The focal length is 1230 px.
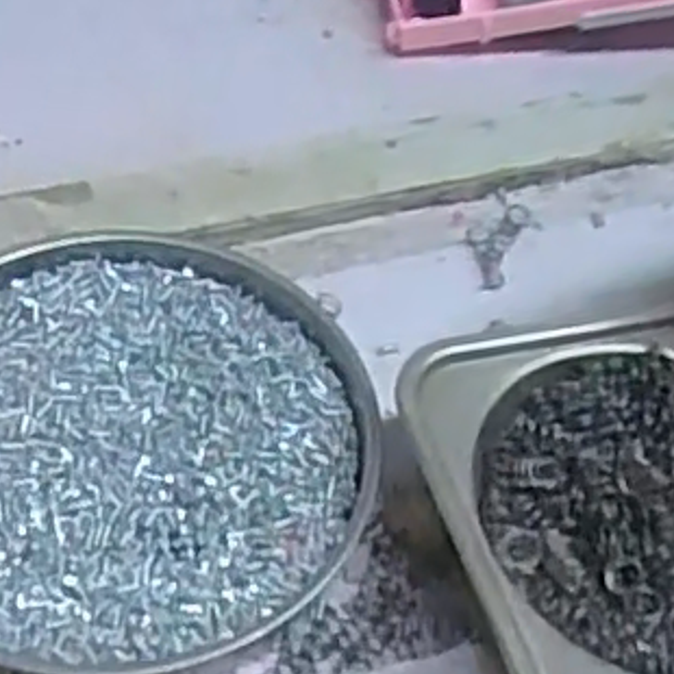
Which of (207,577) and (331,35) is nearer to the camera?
(207,577)

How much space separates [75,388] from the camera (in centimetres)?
34.0

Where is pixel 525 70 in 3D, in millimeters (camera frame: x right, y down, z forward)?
(70, -100, 459)

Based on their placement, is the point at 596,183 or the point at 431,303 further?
the point at 596,183

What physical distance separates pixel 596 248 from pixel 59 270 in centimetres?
17.9

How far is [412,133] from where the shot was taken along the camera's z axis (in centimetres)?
43.5

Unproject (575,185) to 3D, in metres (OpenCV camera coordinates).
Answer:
(0.083, -0.053, 0.431)

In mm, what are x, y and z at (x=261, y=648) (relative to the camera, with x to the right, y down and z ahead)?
(-19, 78, 309)

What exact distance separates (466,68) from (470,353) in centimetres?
16.7

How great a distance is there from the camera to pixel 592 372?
333mm

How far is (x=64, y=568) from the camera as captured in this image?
1.032 ft

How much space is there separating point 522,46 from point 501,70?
0.63 inches

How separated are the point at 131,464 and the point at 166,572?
0.116ft

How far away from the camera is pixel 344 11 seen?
481 millimetres

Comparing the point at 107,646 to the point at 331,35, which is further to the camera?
the point at 331,35

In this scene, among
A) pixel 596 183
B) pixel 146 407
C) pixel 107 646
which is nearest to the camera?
pixel 107 646

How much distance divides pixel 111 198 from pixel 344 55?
0.394 feet

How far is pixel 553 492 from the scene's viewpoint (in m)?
0.311

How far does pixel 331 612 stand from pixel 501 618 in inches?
1.89

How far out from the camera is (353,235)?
0.410 metres

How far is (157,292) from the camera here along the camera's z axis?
36.2cm

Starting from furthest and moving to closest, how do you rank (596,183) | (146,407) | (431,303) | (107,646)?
(596,183)
(431,303)
(146,407)
(107,646)

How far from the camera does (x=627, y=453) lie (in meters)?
0.317
